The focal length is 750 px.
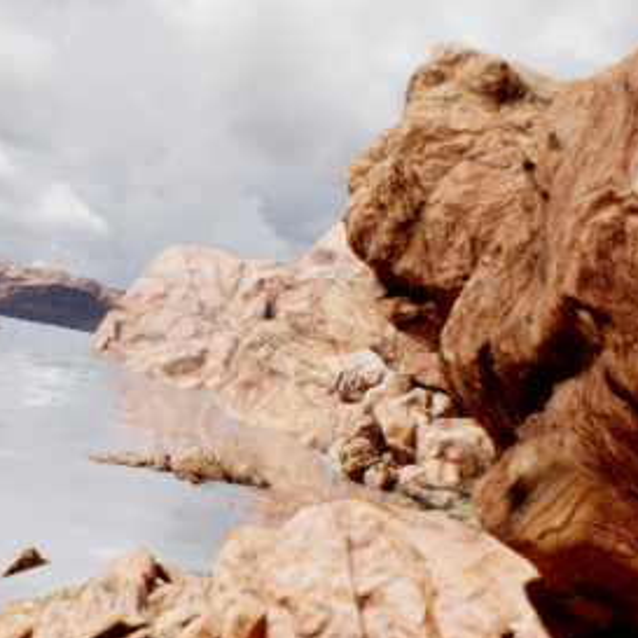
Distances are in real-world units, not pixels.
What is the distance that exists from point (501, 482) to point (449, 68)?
176 ft

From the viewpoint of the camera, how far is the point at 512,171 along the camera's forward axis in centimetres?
5049

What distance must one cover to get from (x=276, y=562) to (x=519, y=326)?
40.9 ft

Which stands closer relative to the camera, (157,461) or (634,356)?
(634,356)

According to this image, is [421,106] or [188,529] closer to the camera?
[188,529]

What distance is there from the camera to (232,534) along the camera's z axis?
30111 mm

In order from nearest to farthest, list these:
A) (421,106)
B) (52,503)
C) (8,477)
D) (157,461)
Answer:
(52,503) → (8,477) → (421,106) → (157,461)

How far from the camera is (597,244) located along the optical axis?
46.8 ft

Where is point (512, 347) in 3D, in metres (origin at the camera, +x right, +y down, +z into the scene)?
(4.49, 0.72, 18.34)

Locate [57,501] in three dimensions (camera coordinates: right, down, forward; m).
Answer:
(-19.24, 13.39, 52.26)

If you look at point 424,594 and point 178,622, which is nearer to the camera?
point 424,594

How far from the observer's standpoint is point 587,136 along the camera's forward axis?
16.9m

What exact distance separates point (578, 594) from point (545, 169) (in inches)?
441

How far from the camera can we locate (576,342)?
15.8 metres

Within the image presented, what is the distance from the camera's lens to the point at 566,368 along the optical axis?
16.7 metres

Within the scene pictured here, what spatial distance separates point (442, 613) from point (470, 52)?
178 ft

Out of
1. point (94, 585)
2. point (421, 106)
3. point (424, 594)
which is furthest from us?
point (421, 106)

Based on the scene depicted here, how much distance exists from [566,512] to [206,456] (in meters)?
55.8

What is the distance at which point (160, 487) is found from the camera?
62534mm

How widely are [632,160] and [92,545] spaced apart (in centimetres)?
4102

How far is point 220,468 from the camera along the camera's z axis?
2730 inches

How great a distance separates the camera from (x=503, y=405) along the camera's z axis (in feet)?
69.5

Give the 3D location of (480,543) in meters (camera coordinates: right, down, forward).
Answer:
(5.00, 7.21, 24.21)
